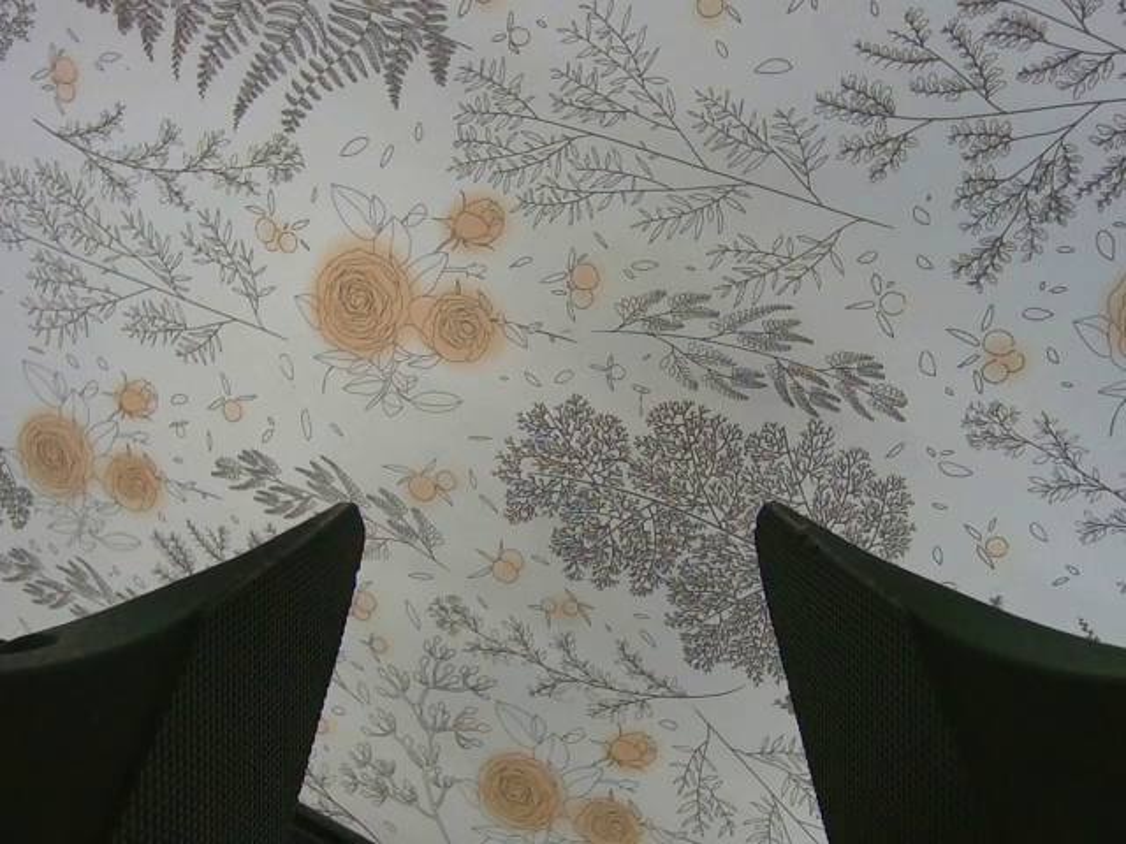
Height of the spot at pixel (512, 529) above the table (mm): 0
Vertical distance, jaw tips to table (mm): 115
